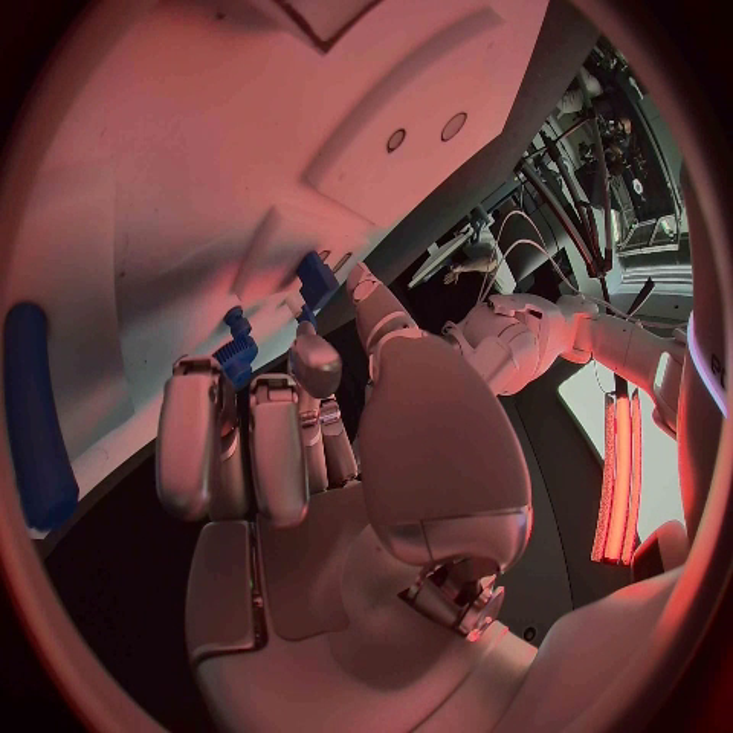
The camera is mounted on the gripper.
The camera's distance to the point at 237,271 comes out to 9.6 centimeters.
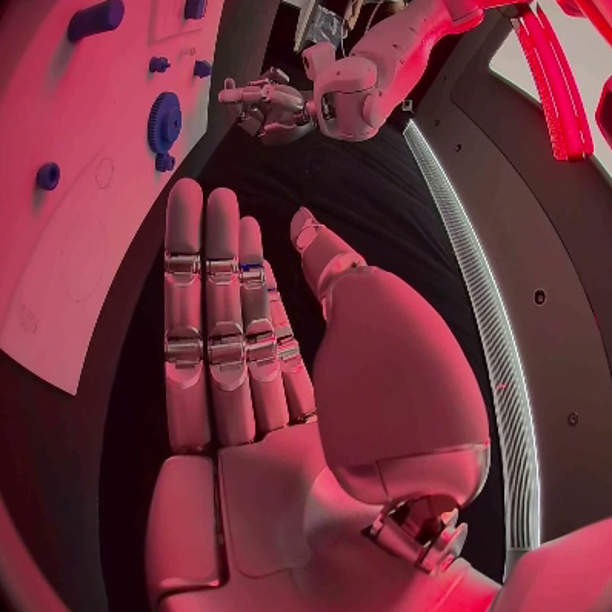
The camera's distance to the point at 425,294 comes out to 111.8 centimeters.
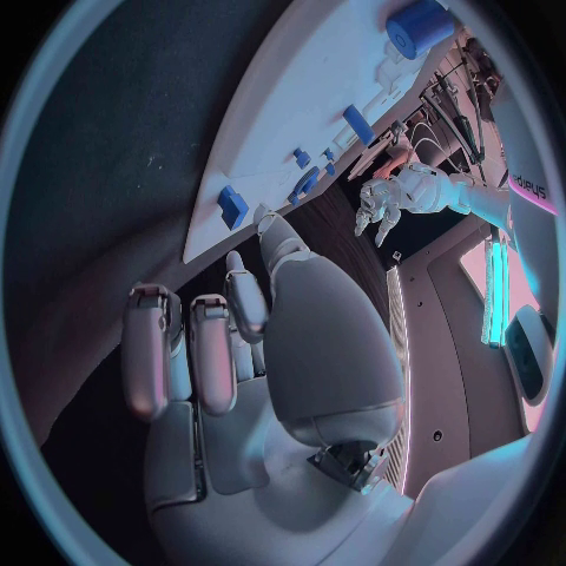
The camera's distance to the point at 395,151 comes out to 118.0 centimeters.
